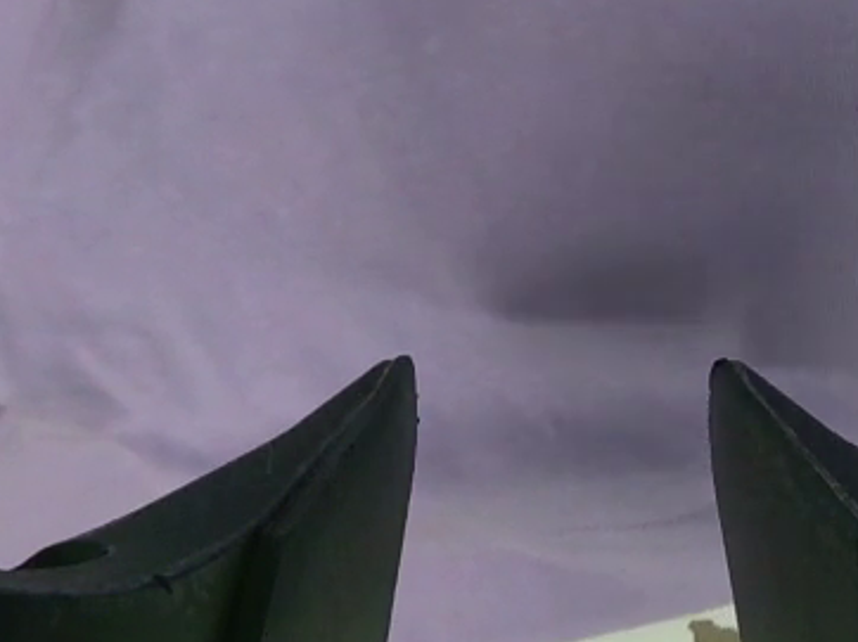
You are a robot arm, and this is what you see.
[request] Quick sanity check: is the lavender cloth seen at (x=567, y=46) closer than 2.2 centimeters to the end effector tips?
[reply] no
